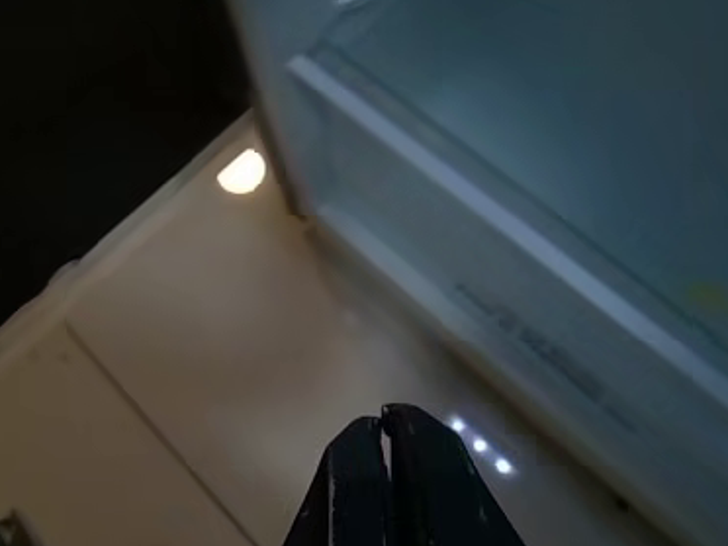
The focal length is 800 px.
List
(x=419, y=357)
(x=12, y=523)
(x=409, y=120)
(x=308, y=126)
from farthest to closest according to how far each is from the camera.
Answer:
1. (x=419, y=357)
2. (x=308, y=126)
3. (x=409, y=120)
4. (x=12, y=523)

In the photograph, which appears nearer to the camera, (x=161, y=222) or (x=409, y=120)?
(x=409, y=120)

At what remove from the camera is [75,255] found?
79.2 cm

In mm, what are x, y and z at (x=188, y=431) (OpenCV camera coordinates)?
(-167, 150, 728)

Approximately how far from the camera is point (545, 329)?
1.756ft

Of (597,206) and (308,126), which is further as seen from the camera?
(308,126)

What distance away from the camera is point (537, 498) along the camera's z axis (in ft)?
2.225

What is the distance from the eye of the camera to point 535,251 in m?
0.458

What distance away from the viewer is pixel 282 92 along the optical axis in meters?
0.554

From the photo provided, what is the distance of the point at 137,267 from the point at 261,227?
13.3 centimetres

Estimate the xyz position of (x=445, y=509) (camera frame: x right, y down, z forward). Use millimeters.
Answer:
(8, 25, 81)

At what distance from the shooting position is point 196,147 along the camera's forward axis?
2.711 ft

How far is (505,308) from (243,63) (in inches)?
9.88

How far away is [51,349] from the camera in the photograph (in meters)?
0.769

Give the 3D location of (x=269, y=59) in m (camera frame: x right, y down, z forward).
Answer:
(-0.064, -0.141, 0.519)

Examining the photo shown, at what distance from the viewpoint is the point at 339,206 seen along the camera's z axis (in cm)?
69.1

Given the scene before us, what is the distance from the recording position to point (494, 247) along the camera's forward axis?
49.7cm

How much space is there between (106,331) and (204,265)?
0.119 m

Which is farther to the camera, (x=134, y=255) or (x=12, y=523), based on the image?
(x=134, y=255)

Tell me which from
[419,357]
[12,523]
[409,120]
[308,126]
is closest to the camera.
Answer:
[12,523]

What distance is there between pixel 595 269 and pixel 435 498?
38.1 cm

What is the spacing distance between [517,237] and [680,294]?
93mm
